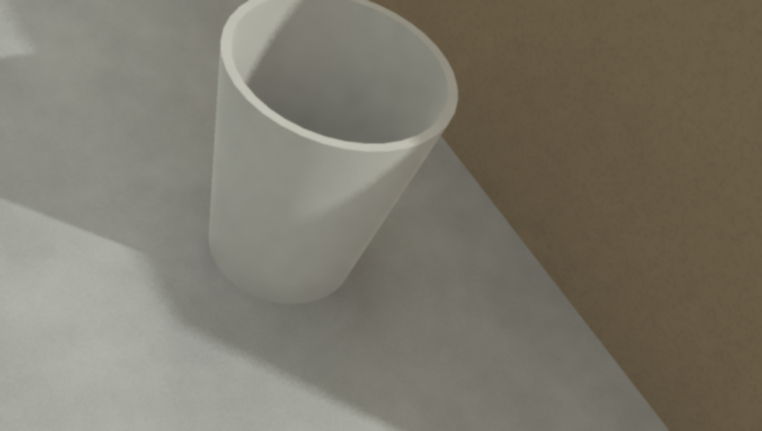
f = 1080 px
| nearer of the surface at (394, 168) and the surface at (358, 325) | the surface at (394, 168) |
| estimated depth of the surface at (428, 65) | 33.5 cm |
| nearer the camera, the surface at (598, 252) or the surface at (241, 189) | the surface at (241, 189) |
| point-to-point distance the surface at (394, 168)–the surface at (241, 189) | 4.8 cm |
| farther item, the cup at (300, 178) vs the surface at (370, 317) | the surface at (370, 317) |
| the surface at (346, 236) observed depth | 33.0 cm |
